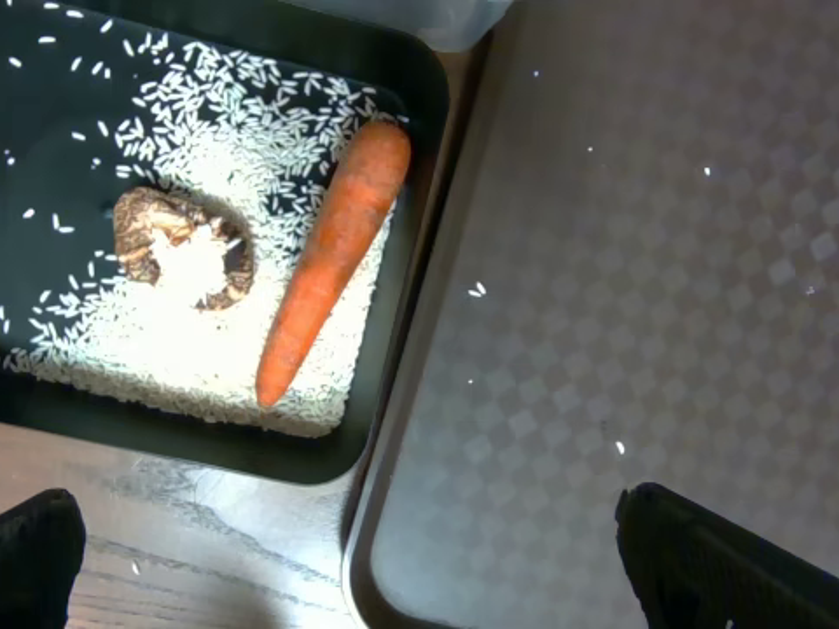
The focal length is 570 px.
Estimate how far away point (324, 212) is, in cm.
24.1
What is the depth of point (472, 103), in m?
0.261
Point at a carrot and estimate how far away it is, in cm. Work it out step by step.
Position in the image: (373, 166)
Edges: (266, 406), (391, 124)
Size in pixels = √((391 − 266)² + (406 − 124)²) = 308 px
Actual size ≈ 13.2 cm
Depth = focal length × actual size ÷ size in pixels = 570 × 13.2 ÷ 308 = 24.4 cm
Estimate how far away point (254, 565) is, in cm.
27.9
